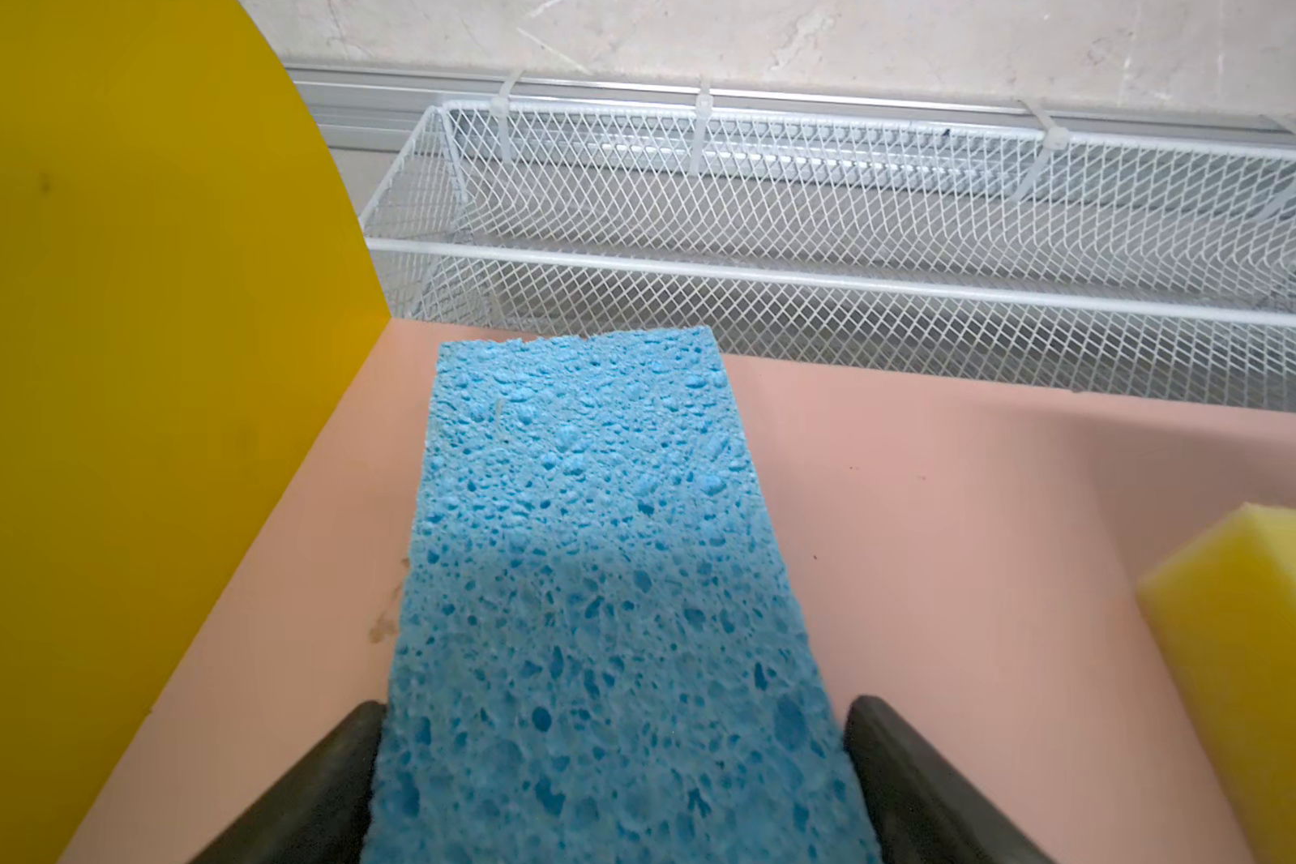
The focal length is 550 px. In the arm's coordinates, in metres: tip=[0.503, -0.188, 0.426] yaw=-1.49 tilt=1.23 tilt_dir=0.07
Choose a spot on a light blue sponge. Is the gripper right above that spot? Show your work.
Light blue sponge: at (586, 553)
Spot straight below the gripper: (621, 739)
Gap right in the picture ≈ -0.007 m
Gap up in the picture ≈ 0.024 m
Picture right, in the arm's axes = (cos(yaw), sin(yaw)) = (cos(-1.49), sin(-1.49)) = (0.081, -0.997)
Picture up, in the arm's axes = (-sin(yaw), cos(yaw)) = (0.997, 0.081)
Move = gap right × picture right + gap up × picture up = -0.007 × (0.081, -0.997) + 0.024 × (0.997, 0.081) = (0.023, 0.009) m
Target = tip + move = (0.503, -0.188) + (0.023, 0.009) = (0.526, -0.179) m
Length of the move = √(0.023² + 0.009²) = 0.025 m
Lined up (within 0.02 m)? 0.025 ≥ 0.02, so no
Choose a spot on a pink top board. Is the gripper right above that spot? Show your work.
Pink top board: at (939, 488)
Spot straight below the gripper: (621, 739)
Gap right in the picture ≈ 0.079 m
Gap up in the picture ≈ 0.054 m
Picture right, in the arm's axes = (cos(yaw), sin(yaw)) = (cos(-1.49), sin(-1.49)) = (0.081, -0.997)
Picture up, in the arm's axes = (-sin(yaw), cos(yaw)) = (0.997, 0.081)
Move = gap right × picture right + gap up × picture up = 0.079 × (0.081, -0.997) + 0.054 × (0.997, 0.081) = (0.060, -0.074) m
Target = tip + move = (0.503, -0.188) + (0.060, -0.074) = (0.563, -0.262) m
Length of the move = √(0.060² + (-0.074)²) = 0.095 m
Lined up (within 0.02 m)? 0.095 ≥ 0.02, so no
